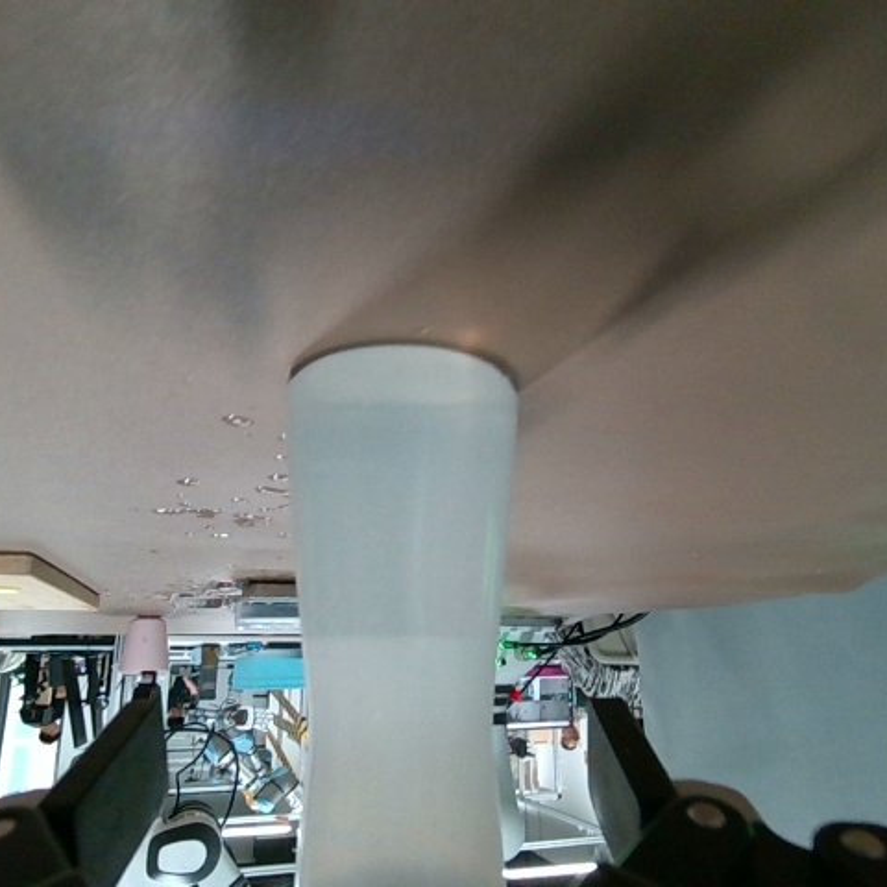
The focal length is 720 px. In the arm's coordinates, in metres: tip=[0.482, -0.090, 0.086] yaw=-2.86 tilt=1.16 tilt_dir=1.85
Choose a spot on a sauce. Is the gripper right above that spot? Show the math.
Sauce: at (400, 555)
Spot straight below the gripper: (385, 408)
Gap right in the image ~ 0.004 m
Gap up in the image ~ -0.007 m
Image right, in the arm's axes = (cos(yaw), sin(yaw)) = (cos(-2.86), sin(-2.86)) = (-0.961, -0.278)
Image up, in the arm's axes = (-sin(yaw), cos(yaw)) = (0.278, -0.961)
Move = gap right * image right + gap up * image up = 0.004 * (-0.961, -0.278) + (-0.007) * (0.278, -0.961) = (-0.006, 0.006) m
New position = tip + move = (0.482, -0.090) + (-0.006, 0.006) = (0.476, -0.084) m
Distance to move = sqrt((-0.006)**2 + 0.006**2) = 0.008 m
Lined up (within 0.02 m)? 0.008 < 0.02, so yes
